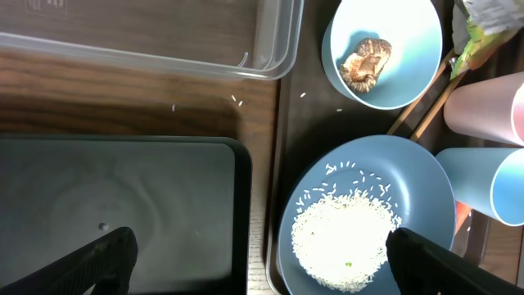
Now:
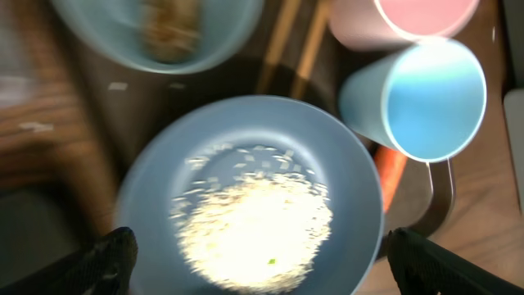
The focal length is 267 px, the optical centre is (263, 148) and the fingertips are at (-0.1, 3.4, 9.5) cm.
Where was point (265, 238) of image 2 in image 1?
[350, 244]
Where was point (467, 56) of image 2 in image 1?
out of view
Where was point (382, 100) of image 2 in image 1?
[493, 178]
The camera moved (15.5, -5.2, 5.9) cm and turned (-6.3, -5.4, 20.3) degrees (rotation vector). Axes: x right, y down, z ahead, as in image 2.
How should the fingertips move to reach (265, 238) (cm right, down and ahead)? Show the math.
Same point in image 1: (350, 244)
Lens distortion: small
Without the rotation = (350, 244) rotated by (6.3, 5.4, -20.3) degrees = (399, 175)
Parallax in x = 399 − 265 = 134 px
Pixels from centre = 399 − 263 = 136 px
Depth = (focal length × move right − pixels from centre × move ahead) ÷ parallax = (267 × 15.5 − 136 × 5.9) ÷ 134 = (4138.5 − 802.4) ÷ 134 = 3336.1 ÷ 134 = 24.9 cm
Right of the camera = (x − centre x) × depth ÷ focal length = (265 − 263) × 24.9 ÷ 267 = 0.2 cm
Down from the camera = (y − centre y) × depth ÷ focal length = (238 − 148) × 24.9 ÷ 267 = 8.4 cm
Offset = (right, down, depth) − fingertips = (0.2, 8.4, 24.9) − (-0.1, 3.4, 9.5) = (0.3, 5.0, 15.4) cm
Would the fingertips close on that exact spot? no
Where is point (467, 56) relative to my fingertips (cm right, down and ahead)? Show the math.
Same point in image 1: out of view, so can't triangulate
Estimated depth ≈ 16.8 cm
Right of the camera ≈ 13.0 cm
Down from the camera ≈ -5.9 cm
Offset = (right, down, depth) − fingertips = (13.0, -5.9, 16.8) − (-0.1, 3.4, 9.5) = (13.1, -9.3, 7.3) cm
Would the fingertips close on that exact spot? no
